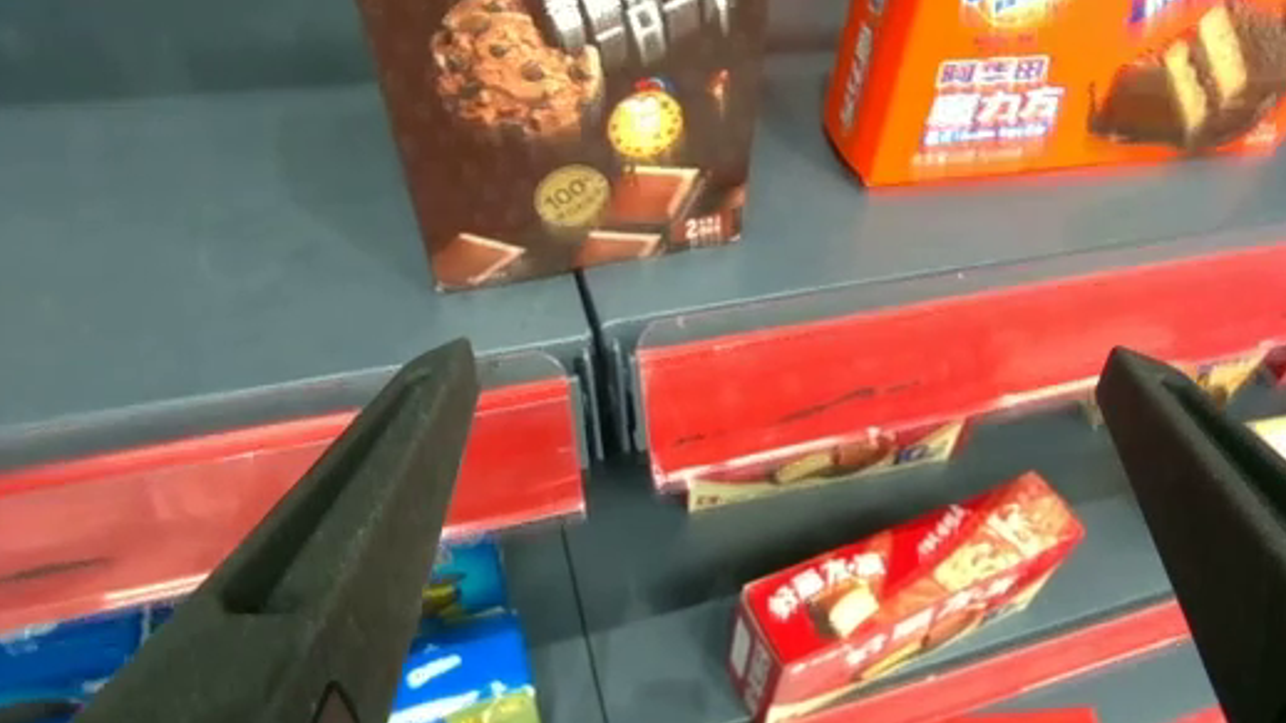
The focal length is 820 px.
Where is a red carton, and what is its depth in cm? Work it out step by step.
Pixel: (880, 602)
Opposite edges: (731, 670), (1069, 507)
Size in pixels = √((1069 − 731)² + (670 − 507)²) = 375 px
Physical size ≈ 24.4 cm
Distance = focal length × physical size ÷ size in pixels = 820 × 24.4 ÷ 375 = 53.4 cm
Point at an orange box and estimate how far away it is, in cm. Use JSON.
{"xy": [1041, 58], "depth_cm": 24.0}
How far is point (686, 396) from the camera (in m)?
0.222
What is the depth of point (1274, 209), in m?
0.272
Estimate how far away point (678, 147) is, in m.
0.210
